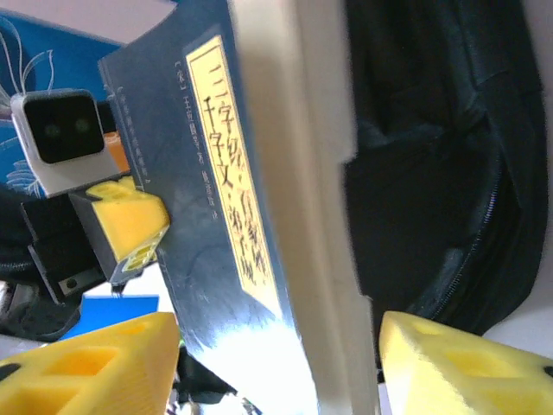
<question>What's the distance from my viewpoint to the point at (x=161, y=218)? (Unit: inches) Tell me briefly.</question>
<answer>The estimated depth of the point at (x=161, y=218) from the camera is 6.8 in.</answer>
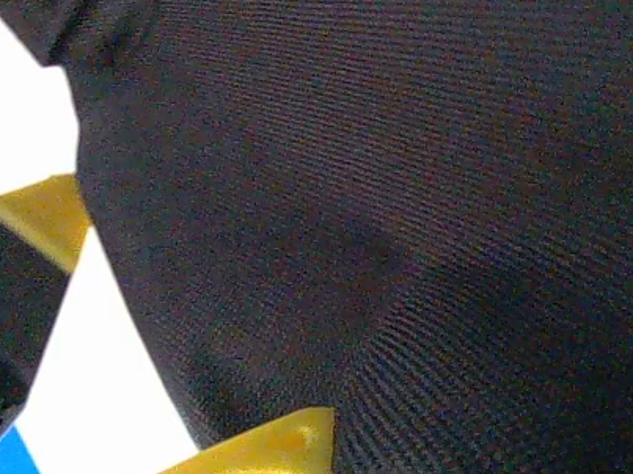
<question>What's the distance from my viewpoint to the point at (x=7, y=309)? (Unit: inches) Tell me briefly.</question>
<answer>The estimated depth of the point at (x=7, y=309) from the camera is 7.5 in.</answer>
